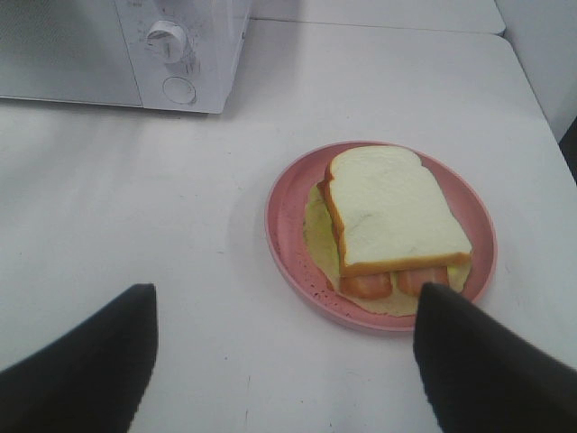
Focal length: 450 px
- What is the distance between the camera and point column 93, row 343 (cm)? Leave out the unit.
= 8.5
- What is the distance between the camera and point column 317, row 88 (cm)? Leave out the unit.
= 58.3
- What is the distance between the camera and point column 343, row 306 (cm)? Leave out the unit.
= 38.3
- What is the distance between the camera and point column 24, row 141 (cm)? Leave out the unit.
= 50.7
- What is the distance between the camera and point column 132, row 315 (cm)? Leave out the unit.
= 10.1
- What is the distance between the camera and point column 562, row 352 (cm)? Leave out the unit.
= 37.3
